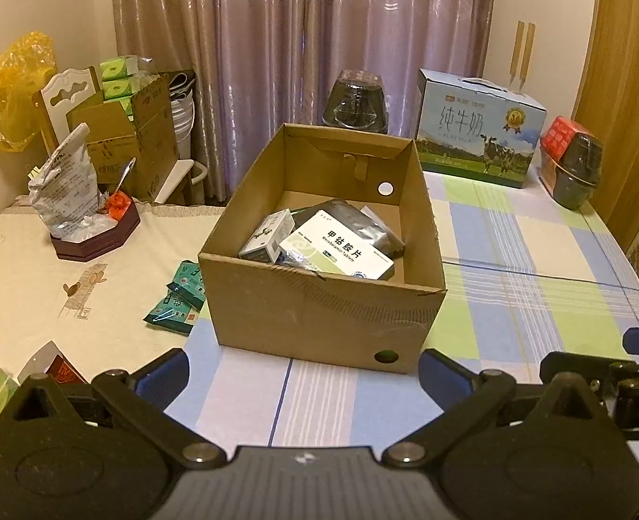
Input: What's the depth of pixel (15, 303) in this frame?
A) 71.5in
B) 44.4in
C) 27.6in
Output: C
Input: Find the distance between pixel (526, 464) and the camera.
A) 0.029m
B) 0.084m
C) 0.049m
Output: C
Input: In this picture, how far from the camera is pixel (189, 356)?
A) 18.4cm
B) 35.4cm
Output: B
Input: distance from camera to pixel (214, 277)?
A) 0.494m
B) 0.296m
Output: B
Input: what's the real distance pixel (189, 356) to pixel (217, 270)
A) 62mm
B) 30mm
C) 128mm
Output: C
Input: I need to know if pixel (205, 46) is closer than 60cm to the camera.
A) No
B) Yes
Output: A
